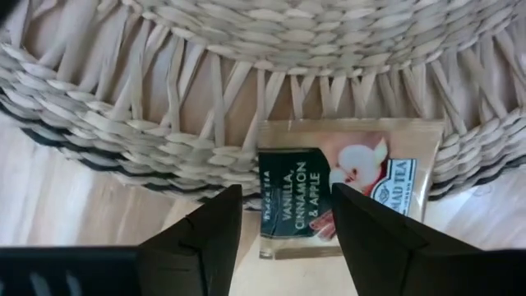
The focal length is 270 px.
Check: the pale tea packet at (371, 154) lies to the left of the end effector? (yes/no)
No

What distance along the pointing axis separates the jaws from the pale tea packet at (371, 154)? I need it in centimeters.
Approx. 0.5 cm

